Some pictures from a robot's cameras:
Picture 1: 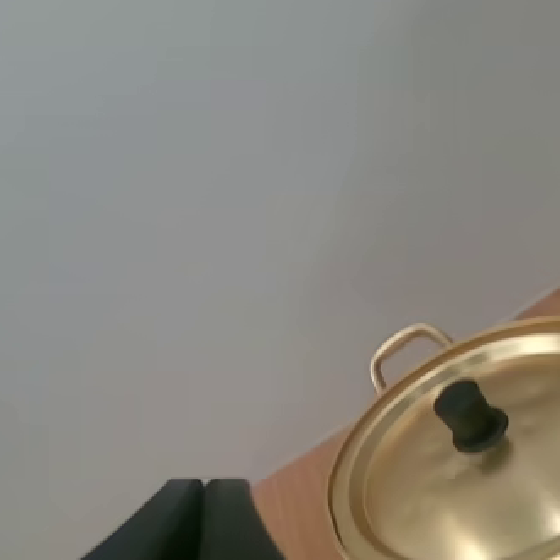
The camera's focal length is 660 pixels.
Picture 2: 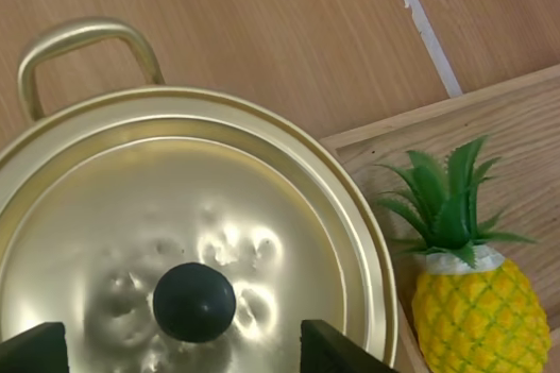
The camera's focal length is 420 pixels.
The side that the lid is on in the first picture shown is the right.
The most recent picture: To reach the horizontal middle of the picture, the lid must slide right.
